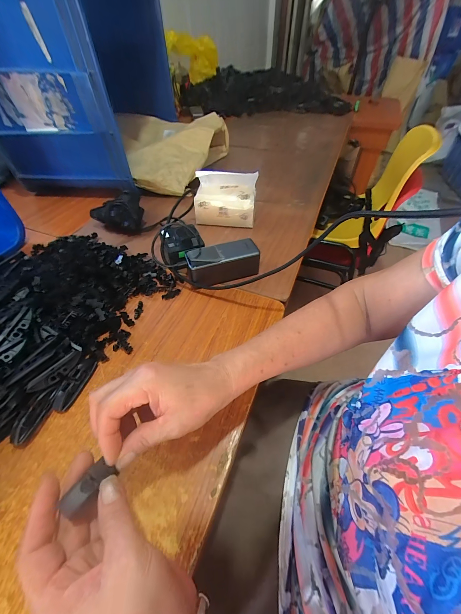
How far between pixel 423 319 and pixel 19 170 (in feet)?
2.958

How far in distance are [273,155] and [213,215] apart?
0.541m

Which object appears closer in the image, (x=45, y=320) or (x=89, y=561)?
(x=89, y=561)

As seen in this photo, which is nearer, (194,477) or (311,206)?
(194,477)

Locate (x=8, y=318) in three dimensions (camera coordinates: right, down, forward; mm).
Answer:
(-320, 16, 367)

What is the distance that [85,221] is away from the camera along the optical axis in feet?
1.993

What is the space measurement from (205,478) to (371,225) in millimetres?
887

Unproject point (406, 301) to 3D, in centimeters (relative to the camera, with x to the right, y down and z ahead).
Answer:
(18.2, -0.6, 26.4)

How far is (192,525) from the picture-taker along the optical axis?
0.837 ft

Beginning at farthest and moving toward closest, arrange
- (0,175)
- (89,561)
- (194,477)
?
(0,175) → (194,477) → (89,561)

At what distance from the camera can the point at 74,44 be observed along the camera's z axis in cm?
47.1

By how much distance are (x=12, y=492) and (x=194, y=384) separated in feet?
0.796

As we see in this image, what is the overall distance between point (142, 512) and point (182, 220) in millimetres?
526

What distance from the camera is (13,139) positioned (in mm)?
601

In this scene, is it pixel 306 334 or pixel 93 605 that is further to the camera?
pixel 306 334

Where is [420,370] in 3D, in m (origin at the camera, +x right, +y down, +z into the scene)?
(0.166, 0.055, 0.223)

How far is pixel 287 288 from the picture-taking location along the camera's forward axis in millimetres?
456

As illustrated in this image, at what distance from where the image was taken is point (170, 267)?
1.474 ft

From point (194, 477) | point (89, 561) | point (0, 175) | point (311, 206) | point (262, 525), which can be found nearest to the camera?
point (89, 561)

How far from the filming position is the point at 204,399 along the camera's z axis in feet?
0.760

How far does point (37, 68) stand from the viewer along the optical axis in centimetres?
51.7

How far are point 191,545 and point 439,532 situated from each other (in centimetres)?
20.8

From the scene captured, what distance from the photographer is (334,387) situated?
43.8cm
